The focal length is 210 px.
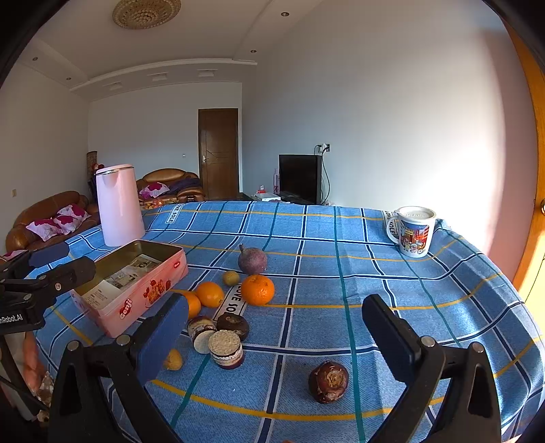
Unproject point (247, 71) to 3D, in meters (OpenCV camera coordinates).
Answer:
(-0.539, -3.214, 3.156)

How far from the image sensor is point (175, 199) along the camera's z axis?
3.08 meters

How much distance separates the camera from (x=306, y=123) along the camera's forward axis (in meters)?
1.96

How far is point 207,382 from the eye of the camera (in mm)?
159

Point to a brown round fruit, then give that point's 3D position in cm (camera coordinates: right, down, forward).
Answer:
[328,381], at (4.6, 12.6, 14.4)

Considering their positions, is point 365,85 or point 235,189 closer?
point 365,85

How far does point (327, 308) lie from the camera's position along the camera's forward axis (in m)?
0.26

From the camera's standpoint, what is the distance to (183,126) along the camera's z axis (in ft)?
11.87

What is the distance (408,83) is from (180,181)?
3664 millimetres

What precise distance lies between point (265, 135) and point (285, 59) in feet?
4.24

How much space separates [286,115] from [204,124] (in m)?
2.39

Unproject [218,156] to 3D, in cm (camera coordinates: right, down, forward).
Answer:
(-124.3, -170.7, 422.2)

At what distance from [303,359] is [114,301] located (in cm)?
23.5

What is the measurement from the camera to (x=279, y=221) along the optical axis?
20.88 inches

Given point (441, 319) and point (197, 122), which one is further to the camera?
point (197, 122)

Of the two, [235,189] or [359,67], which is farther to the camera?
[235,189]

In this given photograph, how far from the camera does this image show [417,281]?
0.31 meters

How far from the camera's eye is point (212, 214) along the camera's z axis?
569 millimetres
